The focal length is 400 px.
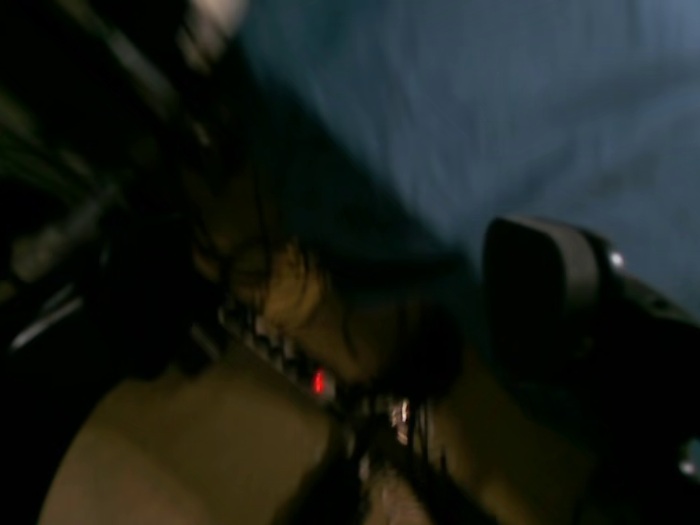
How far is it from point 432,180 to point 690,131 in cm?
21.4

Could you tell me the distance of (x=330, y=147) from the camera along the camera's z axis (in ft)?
0.831

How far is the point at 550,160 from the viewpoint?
0.272 meters

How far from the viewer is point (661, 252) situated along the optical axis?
0.281 m

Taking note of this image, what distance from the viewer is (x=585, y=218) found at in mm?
272

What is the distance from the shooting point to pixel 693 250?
286 millimetres

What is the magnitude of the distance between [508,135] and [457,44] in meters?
0.070

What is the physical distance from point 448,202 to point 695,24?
0.270 meters

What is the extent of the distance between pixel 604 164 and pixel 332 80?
0.196 metres

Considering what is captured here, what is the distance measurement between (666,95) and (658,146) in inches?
1.67

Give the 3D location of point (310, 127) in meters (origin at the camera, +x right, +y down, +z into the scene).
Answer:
(-0.025, -0.086, 0.253)

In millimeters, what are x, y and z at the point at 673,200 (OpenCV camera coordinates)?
(233, -45, 289)

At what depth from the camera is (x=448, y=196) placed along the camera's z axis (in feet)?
0.829

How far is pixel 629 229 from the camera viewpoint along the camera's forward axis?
0.278 meters

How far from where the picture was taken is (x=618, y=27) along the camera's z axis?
30.0 centimetres

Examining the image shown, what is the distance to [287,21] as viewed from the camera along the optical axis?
9.66 inches

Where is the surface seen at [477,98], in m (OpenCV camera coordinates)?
(0.084, -0.110, 0.267)
